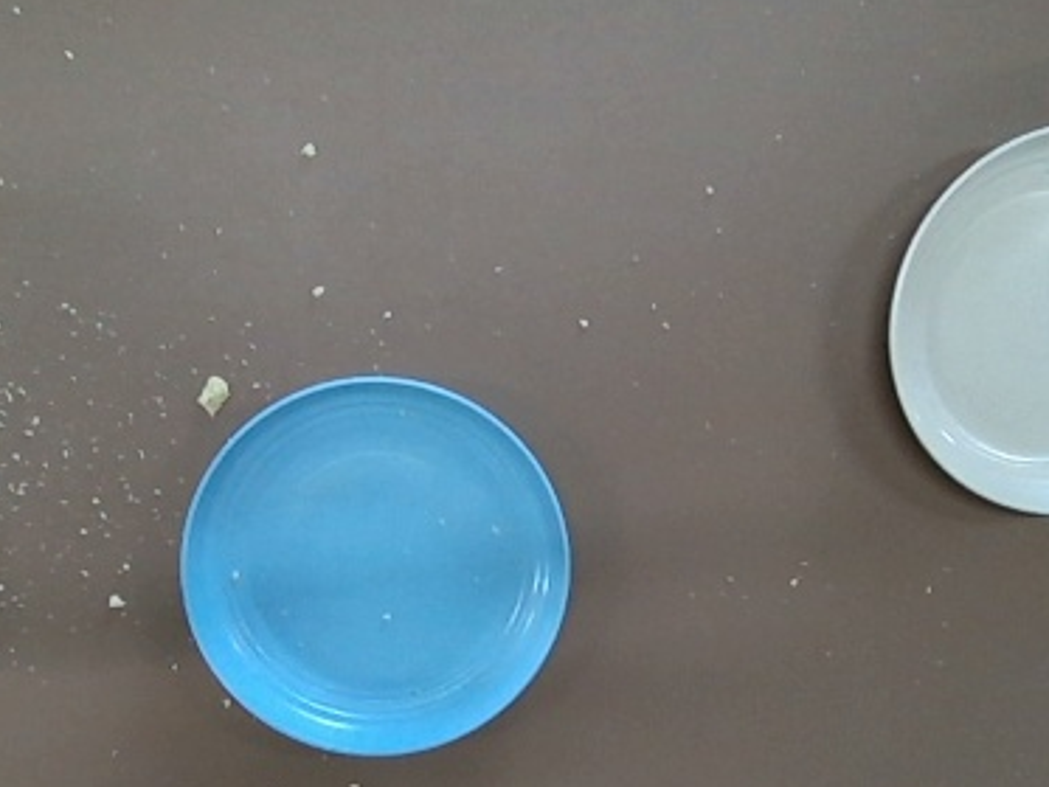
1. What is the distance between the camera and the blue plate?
~0.572 m
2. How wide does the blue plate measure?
~0.198 m
